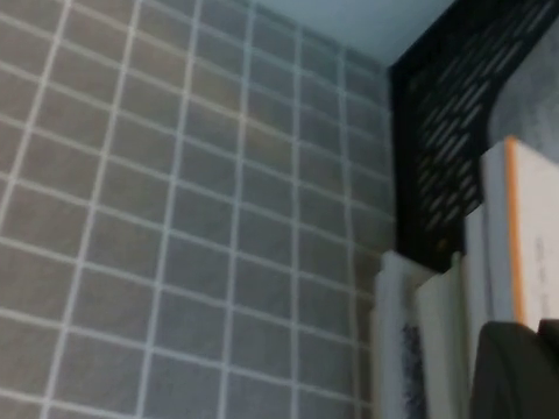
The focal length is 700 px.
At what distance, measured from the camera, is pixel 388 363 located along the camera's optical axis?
41.4 cm

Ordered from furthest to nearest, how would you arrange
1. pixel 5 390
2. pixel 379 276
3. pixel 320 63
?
pixel 320 63 → pixel 379 276 → pixel 5 390

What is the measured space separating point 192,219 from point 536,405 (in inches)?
14.56

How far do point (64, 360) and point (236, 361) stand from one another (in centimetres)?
9.9

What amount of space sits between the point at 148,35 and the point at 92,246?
195 millimetres

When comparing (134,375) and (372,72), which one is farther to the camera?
(372,72)

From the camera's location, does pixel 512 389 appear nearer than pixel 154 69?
Yes

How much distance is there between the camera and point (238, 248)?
450 mm

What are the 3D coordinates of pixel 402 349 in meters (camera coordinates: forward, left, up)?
(0.420, -0.072, -0.083)

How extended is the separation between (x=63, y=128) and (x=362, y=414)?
0.836 ft

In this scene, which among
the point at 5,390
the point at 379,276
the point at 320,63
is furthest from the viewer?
the point at 320,63

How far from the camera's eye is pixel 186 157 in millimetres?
472

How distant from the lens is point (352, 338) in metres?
0.461

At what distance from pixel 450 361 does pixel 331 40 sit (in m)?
0.364

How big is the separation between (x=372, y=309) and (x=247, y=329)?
10.3cm

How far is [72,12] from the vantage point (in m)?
0.493

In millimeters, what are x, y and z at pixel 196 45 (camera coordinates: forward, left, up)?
(543, 65, 127)

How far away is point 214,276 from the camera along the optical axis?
42.8 cm

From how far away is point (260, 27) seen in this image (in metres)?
0.604

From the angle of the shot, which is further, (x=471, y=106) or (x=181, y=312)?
(x=471, y=106)

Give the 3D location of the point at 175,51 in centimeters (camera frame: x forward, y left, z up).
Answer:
(52.8, 7.9, 11.9)

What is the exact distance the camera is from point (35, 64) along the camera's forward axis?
45.0 cm

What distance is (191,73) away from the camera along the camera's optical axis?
1.715 ft
